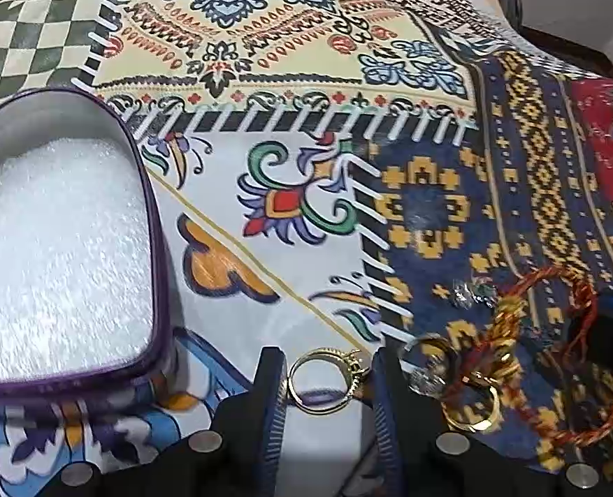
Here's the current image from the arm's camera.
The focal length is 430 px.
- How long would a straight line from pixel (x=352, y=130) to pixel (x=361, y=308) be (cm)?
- ~7.2 cm
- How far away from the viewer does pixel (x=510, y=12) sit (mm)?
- ~1180 mm
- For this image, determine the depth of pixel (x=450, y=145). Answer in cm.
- ~17.3 cm
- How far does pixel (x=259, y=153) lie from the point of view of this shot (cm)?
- ~16.1 cm
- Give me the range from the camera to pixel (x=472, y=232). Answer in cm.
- ~16.9 cm
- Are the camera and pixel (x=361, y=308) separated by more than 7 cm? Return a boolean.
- True
